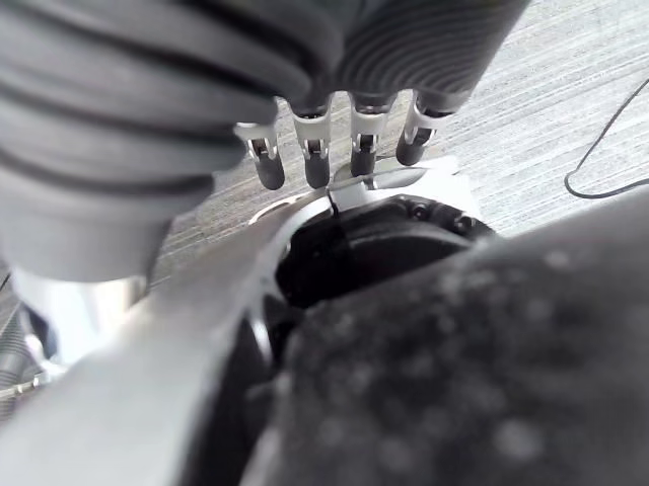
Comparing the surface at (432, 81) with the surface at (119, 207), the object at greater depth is the surface at (432, 81).
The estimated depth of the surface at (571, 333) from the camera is 4.6 cm.
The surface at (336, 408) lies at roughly 4.3 cm from the camera.
